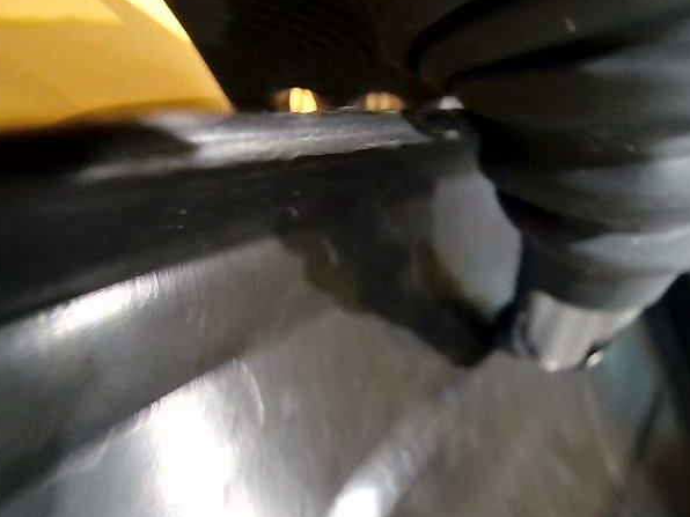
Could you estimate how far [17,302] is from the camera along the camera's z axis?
7.2 cm

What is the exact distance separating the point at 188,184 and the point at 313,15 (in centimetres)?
6.7

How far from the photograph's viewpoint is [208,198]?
3.46 inches

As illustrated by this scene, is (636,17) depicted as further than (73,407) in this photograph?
No

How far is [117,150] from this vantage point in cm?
6.7

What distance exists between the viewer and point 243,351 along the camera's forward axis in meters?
0.10

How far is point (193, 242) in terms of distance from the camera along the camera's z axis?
95mm

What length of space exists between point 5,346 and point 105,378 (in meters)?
0.02

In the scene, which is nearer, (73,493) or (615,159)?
(615,159)

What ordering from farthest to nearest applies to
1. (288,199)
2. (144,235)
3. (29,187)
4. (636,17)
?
(288,199)
(144,235)
(29,187)
(636,17)

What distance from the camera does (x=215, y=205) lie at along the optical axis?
0.299ft

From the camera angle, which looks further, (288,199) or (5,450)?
(288,199)

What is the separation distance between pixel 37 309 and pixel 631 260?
4.62 inches

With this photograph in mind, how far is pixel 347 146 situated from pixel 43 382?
8.6 centimetres

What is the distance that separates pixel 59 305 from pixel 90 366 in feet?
0.05

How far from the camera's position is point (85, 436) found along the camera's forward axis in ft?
0.25

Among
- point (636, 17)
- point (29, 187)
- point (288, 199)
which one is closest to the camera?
point (636, 17)

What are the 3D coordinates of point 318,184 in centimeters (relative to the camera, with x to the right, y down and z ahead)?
(-0.8, -2.4, 11.5)

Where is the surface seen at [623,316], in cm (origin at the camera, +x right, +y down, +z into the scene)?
(7.4, 1.5, 8.8)

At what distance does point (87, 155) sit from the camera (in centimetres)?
6.6

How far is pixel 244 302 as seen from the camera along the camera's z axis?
10.0cm

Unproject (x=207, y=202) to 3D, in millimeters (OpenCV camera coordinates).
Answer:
(-33, -13, 89)

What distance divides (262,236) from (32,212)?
5.0 cm
